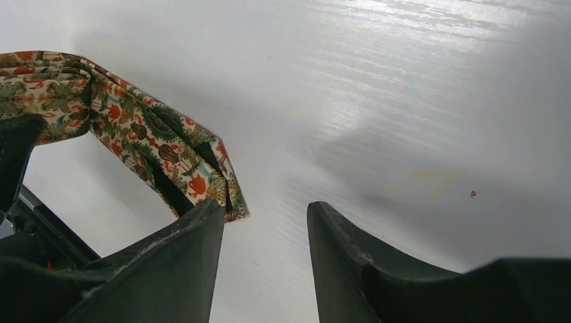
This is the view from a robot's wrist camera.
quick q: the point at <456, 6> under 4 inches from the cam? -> No.
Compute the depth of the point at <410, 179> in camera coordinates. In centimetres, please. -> 15.7 centimetres.
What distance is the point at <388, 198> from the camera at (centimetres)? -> 16.5 centimetres.
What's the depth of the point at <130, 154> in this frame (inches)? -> 10.5 inches.
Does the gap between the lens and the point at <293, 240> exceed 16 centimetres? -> Yes.
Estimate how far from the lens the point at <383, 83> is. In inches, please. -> 6.0 inches.
